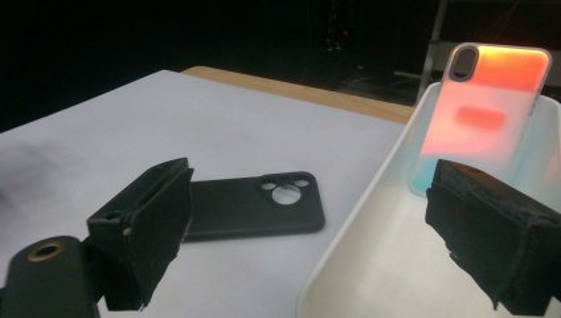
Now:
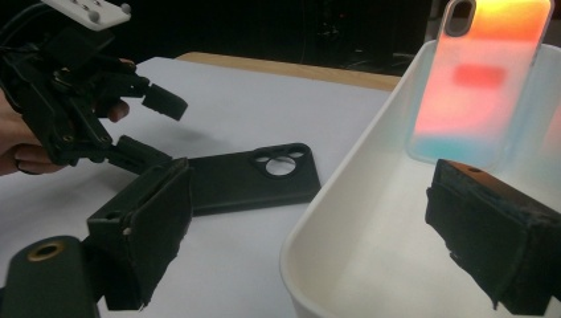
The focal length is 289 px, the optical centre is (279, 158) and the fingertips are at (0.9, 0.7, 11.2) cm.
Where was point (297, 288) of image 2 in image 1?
out of view
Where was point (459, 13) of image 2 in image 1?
[463, 60]
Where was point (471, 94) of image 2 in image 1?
[472, 135]
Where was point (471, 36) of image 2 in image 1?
[474, 82]
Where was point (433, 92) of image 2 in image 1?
[436, 131]
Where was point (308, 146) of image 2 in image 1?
[314, 175]
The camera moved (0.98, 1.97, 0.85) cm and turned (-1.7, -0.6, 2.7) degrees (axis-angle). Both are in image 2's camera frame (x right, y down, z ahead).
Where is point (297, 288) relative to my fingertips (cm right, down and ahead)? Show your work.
In image 1: out of view, so can't triangulate
Depth ≈ 9.7 cm
Right of the camera = (x - centre x) × depth / focal length = (297 - 279) × 9.7 / 289 = 0.6 cm
Down from the camera = (y - centre y) × depth / focal length = (288 - 158) × 9.7 / 289 = 4.4 cm
From the fingertips = (right, down, depth) - fingertips = (0.6, 4.4, 9.7) - (0.9, 0.7, 11.2) = (-0.3, 3.7, -1.5) cm
Is that point where the fingertips would close? no
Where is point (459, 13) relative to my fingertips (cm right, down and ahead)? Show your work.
In image 1: (463, 60)
Lens distortion: small
Without the rotation = (463, 60) rotated by (1.7, 0.6, -2.7) degrees = (464, 41)
Shift in y = 41 - 13 = 28 px
Pixels from centre = 41 - 158 = -117 px
Depth = (focal length × move down - pixels from centre × move ahead) / shift = (289 × 1.97 - (-117) × 0.85) / 28 = (569.33 - (-99.45)) / 28 = 668.78 / 28 = 23.9 cm
Right of the camera ≈ 15.1 cm
Down from the camera ≈ -12.1 cm
From the fingertips = (right, down, depth) - fingertips = (15.1, -12.1, 23.9) - (0.9, 0.7, 11.2) = (14.2, -12.8, 12.7) cm
Is that point where the fingertips would close? no
